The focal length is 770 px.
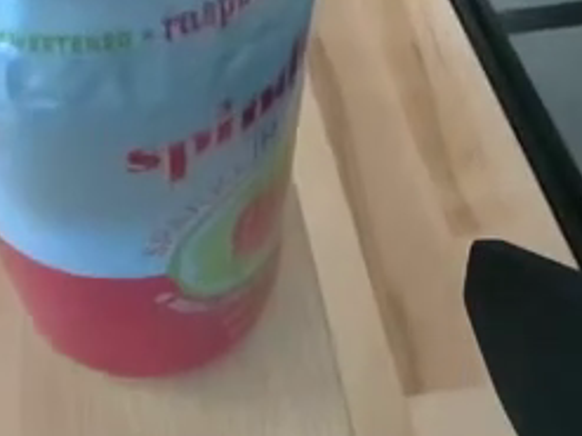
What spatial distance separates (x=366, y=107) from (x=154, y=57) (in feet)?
1.107

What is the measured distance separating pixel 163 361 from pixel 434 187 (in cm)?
25.0

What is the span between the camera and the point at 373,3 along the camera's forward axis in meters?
0.462

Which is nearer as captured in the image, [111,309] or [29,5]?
[29,5]

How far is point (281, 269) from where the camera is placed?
0.663 ft

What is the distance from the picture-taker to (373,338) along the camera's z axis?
0.353m

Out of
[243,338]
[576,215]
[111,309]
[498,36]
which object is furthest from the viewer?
[498,36]

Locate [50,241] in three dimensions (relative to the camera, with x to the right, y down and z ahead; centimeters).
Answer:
(-4.0, 0.4, 12.2)

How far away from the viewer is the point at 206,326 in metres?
0.161

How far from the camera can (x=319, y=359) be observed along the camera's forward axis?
0.191 meters

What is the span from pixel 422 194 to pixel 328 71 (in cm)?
9.0

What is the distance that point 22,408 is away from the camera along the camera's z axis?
0.176 m

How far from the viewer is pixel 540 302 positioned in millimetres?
98

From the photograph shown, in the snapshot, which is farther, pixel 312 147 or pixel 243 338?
pixel 312 147

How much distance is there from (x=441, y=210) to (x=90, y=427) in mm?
250

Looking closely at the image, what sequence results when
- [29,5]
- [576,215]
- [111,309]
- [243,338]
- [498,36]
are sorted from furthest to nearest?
[498,36] → [576,215] → [243,338] → [111,309] → [29,5]

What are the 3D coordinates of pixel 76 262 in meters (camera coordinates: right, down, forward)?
(-0.037, 0.008, 0.127)

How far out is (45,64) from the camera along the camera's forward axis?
8.7 cm

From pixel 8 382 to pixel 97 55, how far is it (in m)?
0.117

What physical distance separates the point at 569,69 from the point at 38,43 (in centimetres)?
167.0

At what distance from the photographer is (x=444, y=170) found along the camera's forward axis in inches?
15.86

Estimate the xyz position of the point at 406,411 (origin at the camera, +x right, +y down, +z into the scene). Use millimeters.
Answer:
(45, 79, 338)
